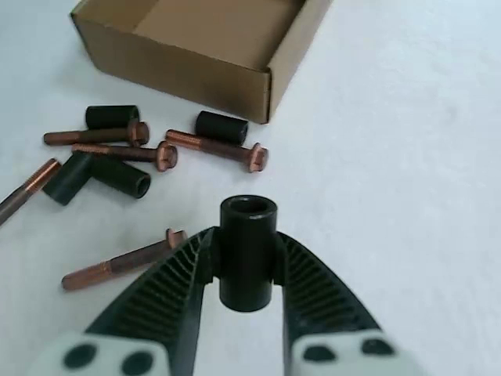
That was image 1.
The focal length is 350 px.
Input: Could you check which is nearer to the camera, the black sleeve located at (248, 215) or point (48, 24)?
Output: The black sleeve located at (248, 215)
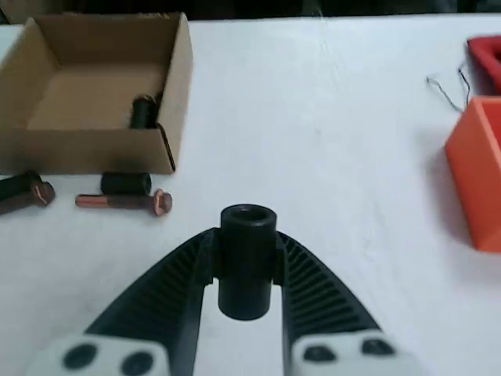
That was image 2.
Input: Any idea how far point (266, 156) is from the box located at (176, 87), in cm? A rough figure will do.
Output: Approx. 10 cm
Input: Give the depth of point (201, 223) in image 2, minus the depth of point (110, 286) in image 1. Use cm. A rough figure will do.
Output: 6 cm
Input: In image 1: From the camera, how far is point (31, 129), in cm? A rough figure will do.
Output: Approx. 26 cm
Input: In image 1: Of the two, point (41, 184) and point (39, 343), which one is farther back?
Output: Point (41, 184)
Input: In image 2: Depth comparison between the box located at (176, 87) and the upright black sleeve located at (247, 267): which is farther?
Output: The box
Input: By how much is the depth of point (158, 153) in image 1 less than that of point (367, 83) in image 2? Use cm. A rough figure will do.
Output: 12 cm
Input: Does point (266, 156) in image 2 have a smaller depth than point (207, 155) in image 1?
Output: No
